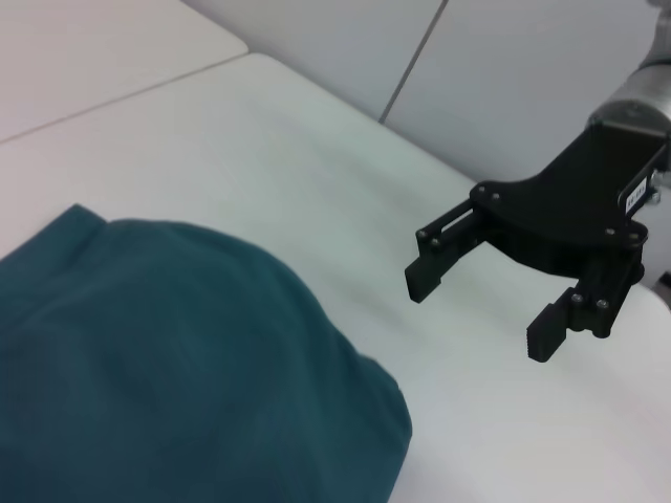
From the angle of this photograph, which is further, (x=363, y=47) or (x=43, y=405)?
(x=363, y=47)

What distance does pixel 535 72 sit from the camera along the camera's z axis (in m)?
0.691

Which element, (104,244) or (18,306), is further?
(104,244)

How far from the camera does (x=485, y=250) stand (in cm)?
64.9

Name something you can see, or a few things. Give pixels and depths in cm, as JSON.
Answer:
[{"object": "shirt", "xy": [157, 367], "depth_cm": 36.2}]

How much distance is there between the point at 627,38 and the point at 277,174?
0.376 m

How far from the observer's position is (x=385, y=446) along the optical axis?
38.5 cm

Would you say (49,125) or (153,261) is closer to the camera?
(153,261)

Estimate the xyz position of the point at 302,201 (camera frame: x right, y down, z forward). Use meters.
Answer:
(-0.023, -0.049, 0.570)

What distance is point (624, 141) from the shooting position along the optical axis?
0.353 meters

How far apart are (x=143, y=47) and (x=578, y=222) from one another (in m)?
0.504

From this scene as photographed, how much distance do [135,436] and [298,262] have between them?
0.682 ft

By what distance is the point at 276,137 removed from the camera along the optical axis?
64.1 cm

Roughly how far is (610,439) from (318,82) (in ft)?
1.693

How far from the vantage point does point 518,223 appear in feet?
1.057

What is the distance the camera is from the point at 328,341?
1.385 feet

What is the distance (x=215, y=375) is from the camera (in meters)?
0.376

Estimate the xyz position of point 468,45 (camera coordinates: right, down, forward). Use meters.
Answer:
(0.153, -0.231, 0.704)
